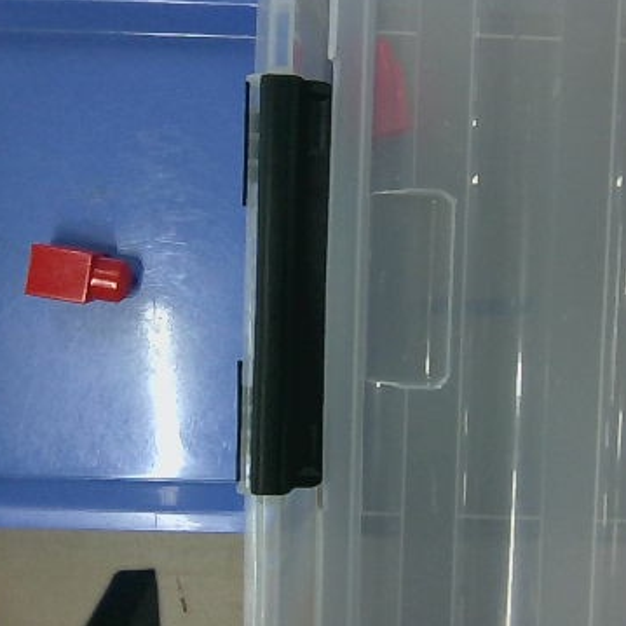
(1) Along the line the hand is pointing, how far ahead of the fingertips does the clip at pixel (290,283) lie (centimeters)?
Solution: 18.8 centimeters
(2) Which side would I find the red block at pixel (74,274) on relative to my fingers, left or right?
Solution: left
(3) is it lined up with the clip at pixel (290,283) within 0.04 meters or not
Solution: nope
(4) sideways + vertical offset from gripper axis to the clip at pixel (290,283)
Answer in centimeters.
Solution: 3.7 centimeters left, 3.9 centimeters up
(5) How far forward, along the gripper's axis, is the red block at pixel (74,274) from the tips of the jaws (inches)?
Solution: 13.1 inches
